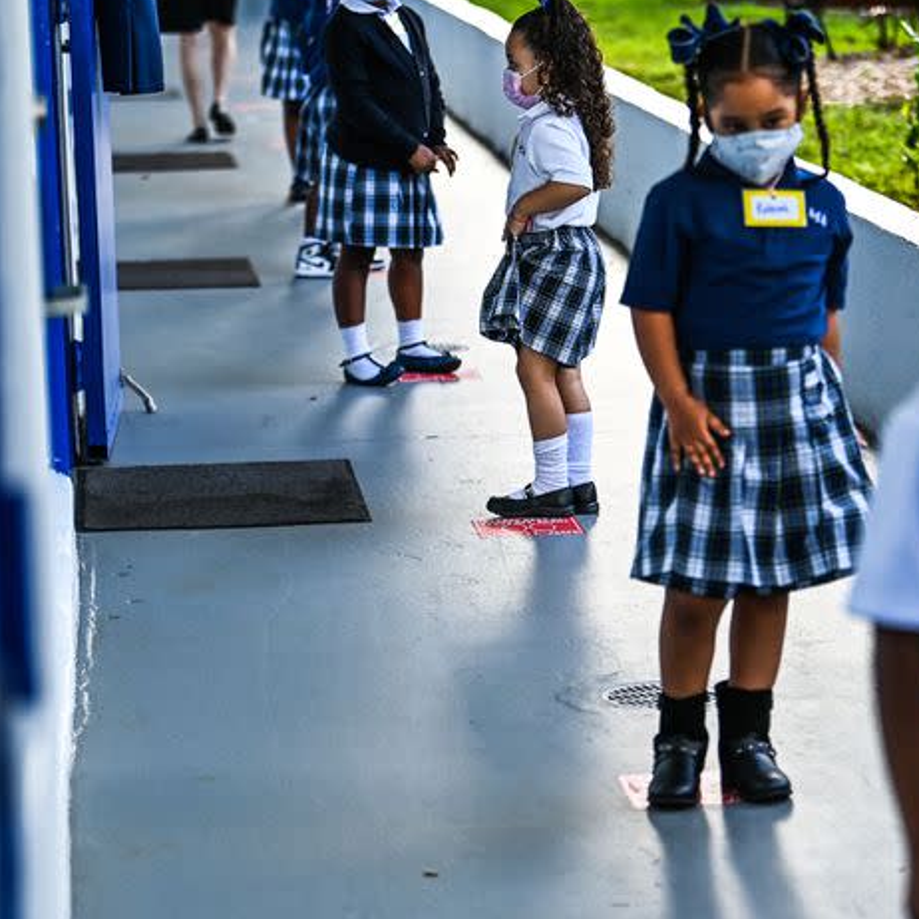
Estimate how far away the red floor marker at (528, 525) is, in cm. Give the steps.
Opposite edges: (474, 528), (583, 526)
Real size across the view: about 32.1 cm
Size in pixels = sqrt((583 - 474)^2 + (528 - 526)^2) = 109 px
Focal length: about 4140 px
Depth = focal length * real size / size in pixels = 4140 * 32.1 / 109 = 1219.2 cm
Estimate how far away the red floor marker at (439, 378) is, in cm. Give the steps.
Opposite edges: (398, 380), (478, 374)
Real size across the view: about 29.7 cm
Size in pixels = sqrt((478 - 398)^2 + (380 - 374)^2) = 80 px
Depth = focal length * real size / size in pixels = 4140 * 29.7 / 80 = 1537.0 cm
